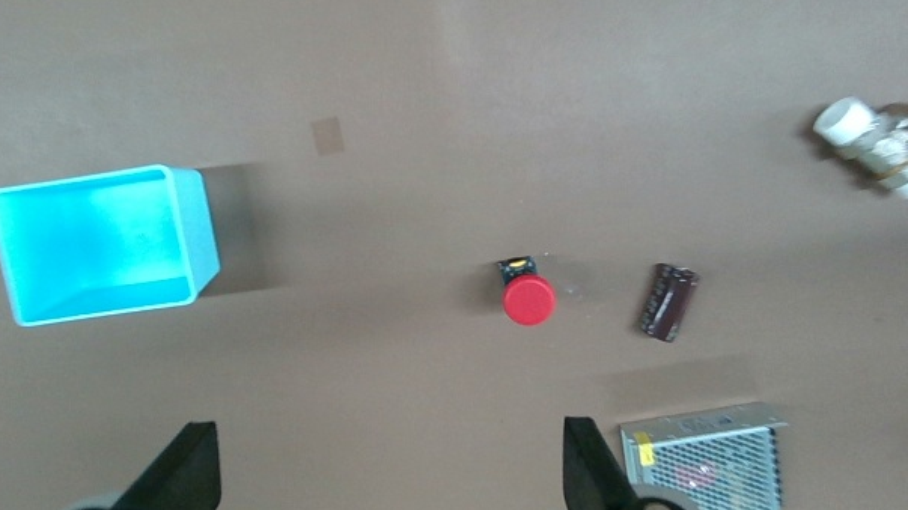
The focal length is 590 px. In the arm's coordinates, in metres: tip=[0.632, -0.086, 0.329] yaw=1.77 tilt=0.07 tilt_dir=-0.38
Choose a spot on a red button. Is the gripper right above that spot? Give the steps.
Red button: pixel (527, 295)
Spot straight below the gripper: (434, 225)
Error right in the image ≈ 0.070 m
Error up in the image ≈ -0.041 m
Image right, in the arm's axes = (cos(yaw), sin(yaw)) = (cos(1.77), sin(1.77)) = (-0.198, 0.980)
Image up, in the arm's axes = (-sin(yaw), cos(yaw)) = (-0.980, -0.198)
Move = error right * image right + error up * image up = 0.070 * (-0.198, 0.980) + (-0.041) * (-0.980, -0.198) = (0.026, 0.077) m
New position = tip + move = (0.632, -0.086) + (0.026, 0.077) = (0.658, -0.009) m
Distance to move = sqrt(0.026^2 + 0.077^2) = 0.081 m
Lined up (within 0.02 m)? 0.081 >= 0.02, so no
